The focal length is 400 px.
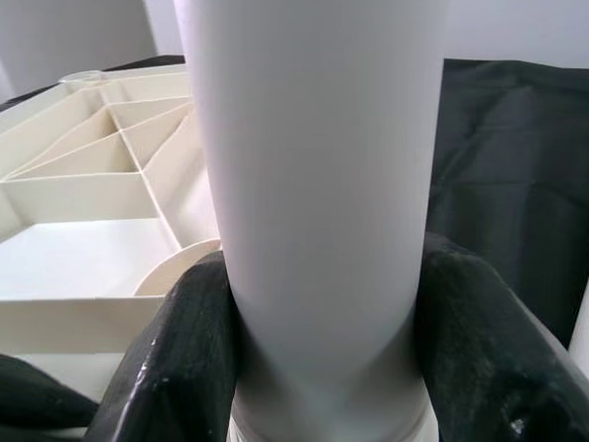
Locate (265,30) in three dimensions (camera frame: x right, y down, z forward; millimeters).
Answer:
(-4, -24, 51)

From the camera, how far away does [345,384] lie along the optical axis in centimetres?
7.0

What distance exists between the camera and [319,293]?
0.202 feet

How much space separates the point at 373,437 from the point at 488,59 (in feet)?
1.83

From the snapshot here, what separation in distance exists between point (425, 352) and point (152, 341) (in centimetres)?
4.8

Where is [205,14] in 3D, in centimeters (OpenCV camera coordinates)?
(-1.2, -2.8, 5.4)

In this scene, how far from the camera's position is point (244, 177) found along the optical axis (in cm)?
5.9

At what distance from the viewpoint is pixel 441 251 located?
7.5 cm

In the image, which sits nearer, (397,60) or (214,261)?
(397,60)

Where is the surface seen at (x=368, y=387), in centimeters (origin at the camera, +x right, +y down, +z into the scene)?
(1.3, 3.0, 7.1)

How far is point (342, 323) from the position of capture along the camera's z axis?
0.06 meters

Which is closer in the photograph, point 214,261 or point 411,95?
point 411,95

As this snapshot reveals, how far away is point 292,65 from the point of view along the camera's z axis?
0.169ft

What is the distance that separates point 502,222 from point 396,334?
0.33m

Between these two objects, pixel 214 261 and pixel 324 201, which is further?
pixel 214 261

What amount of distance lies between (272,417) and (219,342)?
0.92 inches

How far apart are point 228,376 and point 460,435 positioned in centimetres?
3.9

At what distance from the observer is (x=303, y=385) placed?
2.77 inches

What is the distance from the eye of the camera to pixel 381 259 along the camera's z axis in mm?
61

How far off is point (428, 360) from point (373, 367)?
0.035ft

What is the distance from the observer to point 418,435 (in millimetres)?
85
